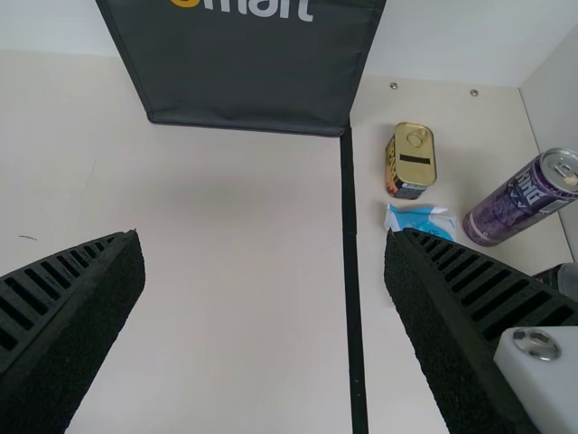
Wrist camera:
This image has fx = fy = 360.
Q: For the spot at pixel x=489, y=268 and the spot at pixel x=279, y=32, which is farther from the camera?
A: The spot at pixel x=279, y=32
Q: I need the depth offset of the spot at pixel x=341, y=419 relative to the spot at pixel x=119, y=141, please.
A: -127 mm
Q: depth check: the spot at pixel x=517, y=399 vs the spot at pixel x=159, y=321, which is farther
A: The spot at pixel x=159, y=321
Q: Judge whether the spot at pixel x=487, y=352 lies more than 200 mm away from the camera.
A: Nope
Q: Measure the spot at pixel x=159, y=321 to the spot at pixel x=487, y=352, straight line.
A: 404 mm
